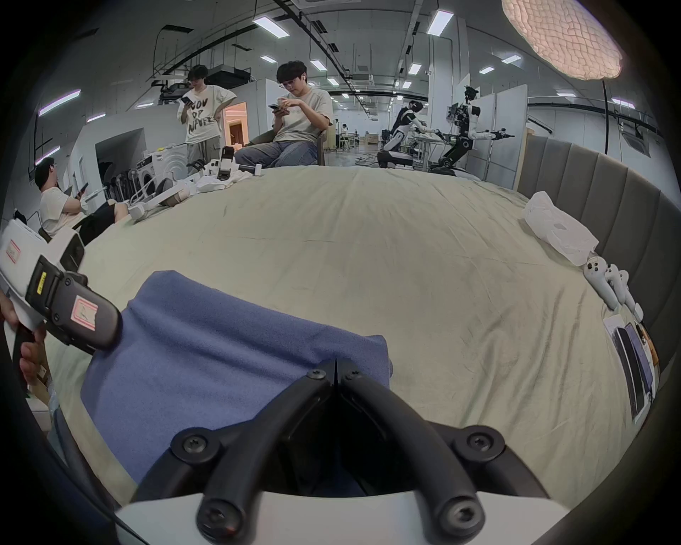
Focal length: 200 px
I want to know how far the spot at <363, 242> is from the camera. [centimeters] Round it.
Around 28 cm.
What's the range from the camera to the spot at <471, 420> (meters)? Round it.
Around 0.09 m.
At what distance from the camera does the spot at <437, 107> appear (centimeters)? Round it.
Around 368 cm.
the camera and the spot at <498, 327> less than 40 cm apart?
Yes.
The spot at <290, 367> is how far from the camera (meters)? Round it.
Around 0.12 m.
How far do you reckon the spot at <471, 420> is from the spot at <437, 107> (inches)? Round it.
Around 243 in.
